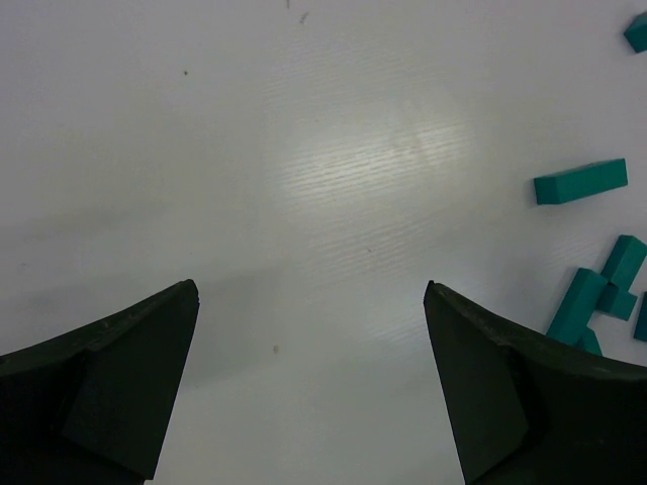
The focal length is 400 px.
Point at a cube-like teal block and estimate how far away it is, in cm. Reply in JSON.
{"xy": [573, 184], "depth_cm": 33.2}
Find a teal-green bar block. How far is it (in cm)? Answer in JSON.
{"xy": [617, 302], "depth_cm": 35.5}
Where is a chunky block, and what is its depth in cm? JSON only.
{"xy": [589, 341], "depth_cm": 36.7}
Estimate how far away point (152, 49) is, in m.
0.266
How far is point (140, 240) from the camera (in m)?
0.275
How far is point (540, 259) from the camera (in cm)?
35.8
